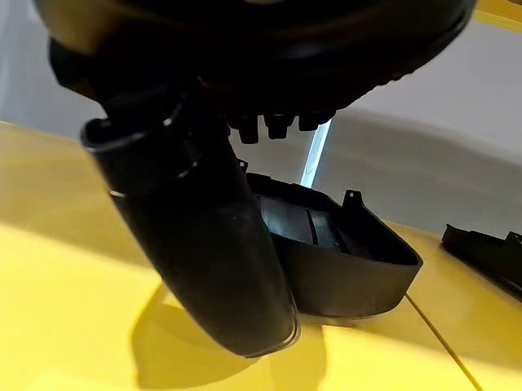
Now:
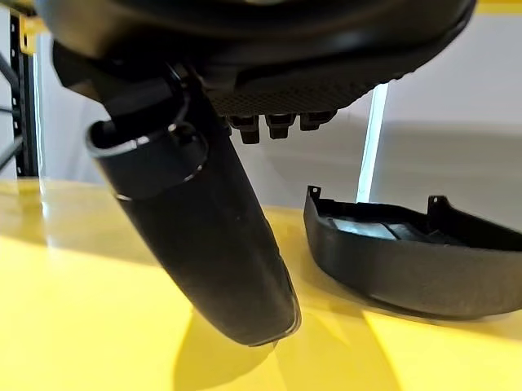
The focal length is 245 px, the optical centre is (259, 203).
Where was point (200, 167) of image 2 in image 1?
on the gripper
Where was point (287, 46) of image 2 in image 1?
on the gripper
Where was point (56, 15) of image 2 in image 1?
on the gripper
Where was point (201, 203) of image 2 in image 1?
on the gripper
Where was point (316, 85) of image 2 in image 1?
on the gripper
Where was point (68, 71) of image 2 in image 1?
on the gripper
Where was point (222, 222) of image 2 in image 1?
on the gripper
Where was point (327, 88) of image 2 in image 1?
on the gripper
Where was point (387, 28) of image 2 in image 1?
on the gripper
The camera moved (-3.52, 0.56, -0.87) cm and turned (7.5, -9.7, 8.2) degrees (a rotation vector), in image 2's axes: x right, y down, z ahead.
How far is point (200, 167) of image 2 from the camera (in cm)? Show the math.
Same point in image 1: it moves with the camera, so can't triangulate
Depth by eye ≈ 5.9 cm
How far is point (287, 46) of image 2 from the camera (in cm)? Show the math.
Same point in image 1: it moves with the camera, so can't triangulate
Depth by eye ≈ 5.4 cm
